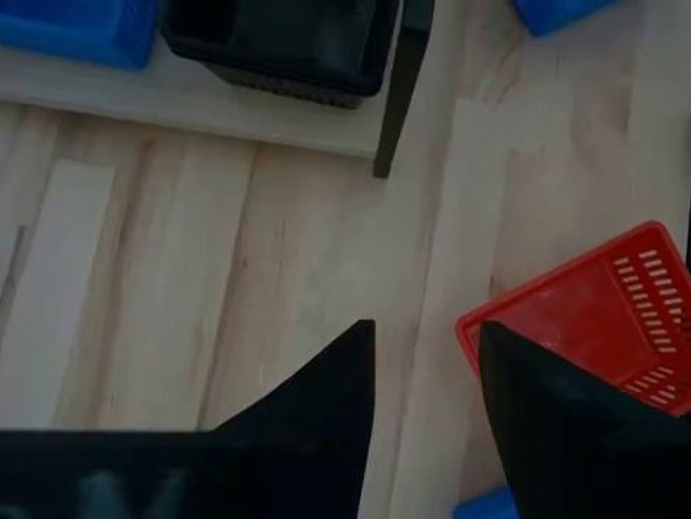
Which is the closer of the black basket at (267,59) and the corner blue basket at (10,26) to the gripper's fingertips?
the black basket
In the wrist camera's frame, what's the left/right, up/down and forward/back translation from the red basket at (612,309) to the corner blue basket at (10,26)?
14.1 inches left / 6.1 inches up / 4.4 inches back
